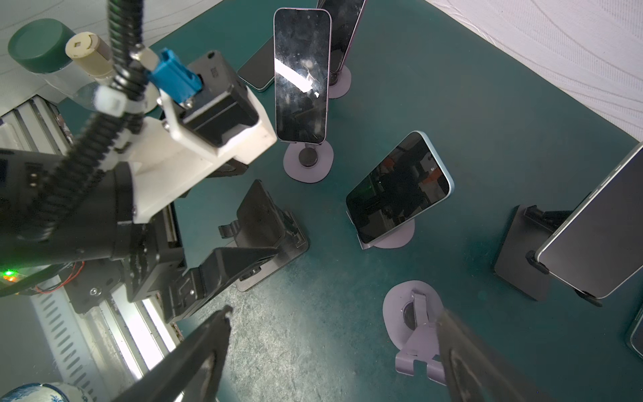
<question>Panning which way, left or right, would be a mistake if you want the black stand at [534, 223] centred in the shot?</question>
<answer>Left</answer>
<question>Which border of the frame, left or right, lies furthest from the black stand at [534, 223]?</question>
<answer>Left</answer>
